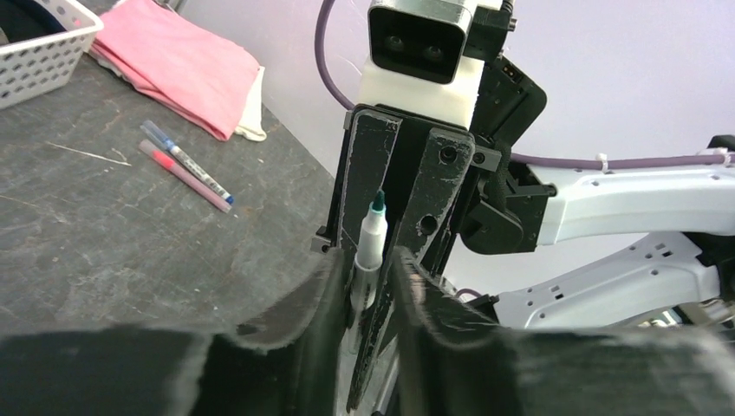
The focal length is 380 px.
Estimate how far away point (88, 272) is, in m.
0.293
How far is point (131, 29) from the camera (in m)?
0.497
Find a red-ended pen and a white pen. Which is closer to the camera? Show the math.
Red-ended pen: pixel (146, 146), depth ~ 41.4 cm
White pen: pixel (374, 230), depth ~ 12.7 cm
Comparison: 12.7 < 41.4
Answer: white pen
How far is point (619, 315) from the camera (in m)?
0.361
